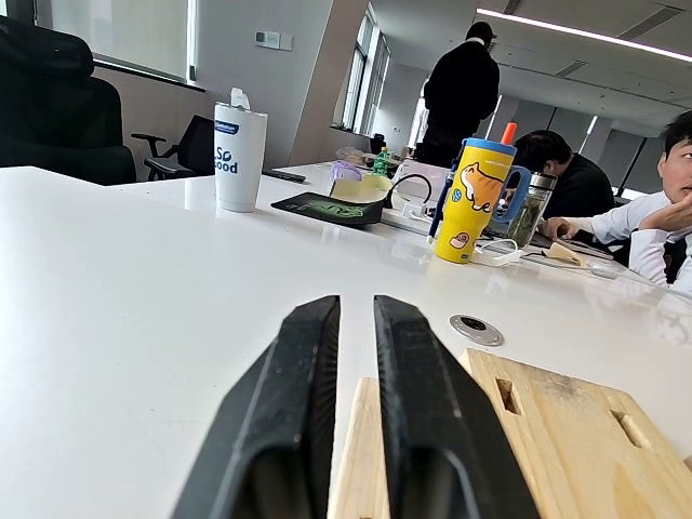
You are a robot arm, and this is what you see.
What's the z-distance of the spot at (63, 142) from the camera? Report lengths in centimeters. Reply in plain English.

121.9 centimetres.

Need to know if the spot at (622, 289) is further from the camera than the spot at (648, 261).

no

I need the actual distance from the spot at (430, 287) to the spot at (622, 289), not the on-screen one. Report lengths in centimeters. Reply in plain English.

I'd say 50.9 centimetres.

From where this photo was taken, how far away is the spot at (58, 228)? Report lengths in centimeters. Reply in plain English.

The spot at (58, 228) sits about 36.8 centimetres away.

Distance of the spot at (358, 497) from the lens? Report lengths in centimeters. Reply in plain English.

14.4 centimetres, roughly.

